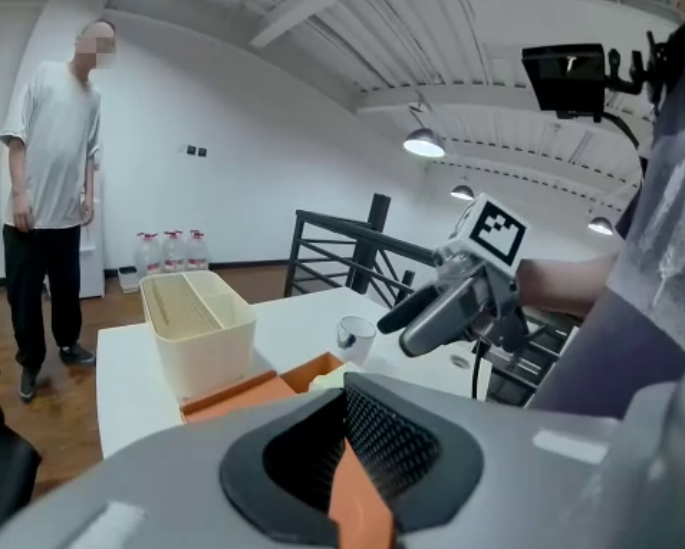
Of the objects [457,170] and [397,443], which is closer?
[397,443]

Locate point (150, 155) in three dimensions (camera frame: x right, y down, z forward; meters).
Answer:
(-1.829, -1.149, 1.490)

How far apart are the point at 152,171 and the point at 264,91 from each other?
1.53m

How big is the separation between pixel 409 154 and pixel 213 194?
3.79 meters

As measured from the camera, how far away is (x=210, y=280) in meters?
0.42

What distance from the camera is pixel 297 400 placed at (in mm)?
89

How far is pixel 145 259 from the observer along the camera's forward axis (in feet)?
5.15

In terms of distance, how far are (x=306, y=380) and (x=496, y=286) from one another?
0.31 metres

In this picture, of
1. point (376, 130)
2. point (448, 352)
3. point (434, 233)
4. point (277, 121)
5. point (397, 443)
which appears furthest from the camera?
point (434, 233)

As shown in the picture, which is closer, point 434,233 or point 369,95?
point 369,95

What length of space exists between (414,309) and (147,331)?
1.726 feet

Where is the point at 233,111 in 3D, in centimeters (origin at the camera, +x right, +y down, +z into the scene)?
(-116.8, -178.4, 186.9)

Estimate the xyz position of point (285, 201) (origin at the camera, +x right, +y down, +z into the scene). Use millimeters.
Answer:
(-737, -942, 2663)

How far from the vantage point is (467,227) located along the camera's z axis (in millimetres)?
191

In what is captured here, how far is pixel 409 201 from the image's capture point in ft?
14.77

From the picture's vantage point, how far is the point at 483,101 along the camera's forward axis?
5.741 ft

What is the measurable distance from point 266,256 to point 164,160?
161.8 cm

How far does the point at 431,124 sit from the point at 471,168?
1410 mm

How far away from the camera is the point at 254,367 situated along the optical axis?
0.37 metres

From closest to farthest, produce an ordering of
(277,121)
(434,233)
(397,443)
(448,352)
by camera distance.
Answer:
(397,443) → (448,352) → (277,121) → (434,233)

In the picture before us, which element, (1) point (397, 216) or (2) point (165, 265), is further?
(1) point (397, 216)

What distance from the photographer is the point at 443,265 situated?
24.5cm

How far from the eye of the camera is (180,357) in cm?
22.9
